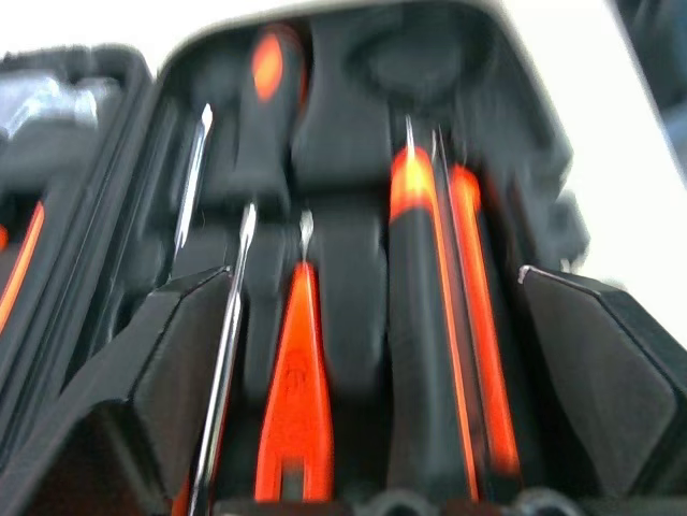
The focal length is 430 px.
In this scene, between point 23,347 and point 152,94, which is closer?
point 23,347

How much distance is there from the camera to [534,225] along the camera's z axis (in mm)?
114

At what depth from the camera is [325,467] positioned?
9.9 centimetres

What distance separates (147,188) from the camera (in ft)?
0.494

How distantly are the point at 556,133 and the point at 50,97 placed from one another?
7.96 inches

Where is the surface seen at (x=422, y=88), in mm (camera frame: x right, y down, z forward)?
(29, -63, 156)

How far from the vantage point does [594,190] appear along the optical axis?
5.54 inches

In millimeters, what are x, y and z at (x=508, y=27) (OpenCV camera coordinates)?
(58, -82, 147)

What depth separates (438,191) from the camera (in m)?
0.124

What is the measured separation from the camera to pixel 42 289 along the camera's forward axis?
124 mm

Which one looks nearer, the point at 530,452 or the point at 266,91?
the point at 530,452

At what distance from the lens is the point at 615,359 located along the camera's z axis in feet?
0.224

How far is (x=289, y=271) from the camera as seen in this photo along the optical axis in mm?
125

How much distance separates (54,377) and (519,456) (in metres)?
0.117

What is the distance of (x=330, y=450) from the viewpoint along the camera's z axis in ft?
0.335

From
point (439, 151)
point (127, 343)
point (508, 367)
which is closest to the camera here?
point (127, 343)

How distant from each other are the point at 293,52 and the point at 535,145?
10.3 cm

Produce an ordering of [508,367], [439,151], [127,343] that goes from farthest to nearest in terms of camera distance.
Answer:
[439,151]
[508,367]
[127,343]

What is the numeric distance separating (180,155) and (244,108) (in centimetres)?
3.0

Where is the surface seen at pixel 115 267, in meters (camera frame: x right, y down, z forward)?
(-0.072, 0.002, 0.133)

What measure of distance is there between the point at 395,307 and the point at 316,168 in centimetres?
5.7

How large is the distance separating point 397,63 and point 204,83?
0.082m
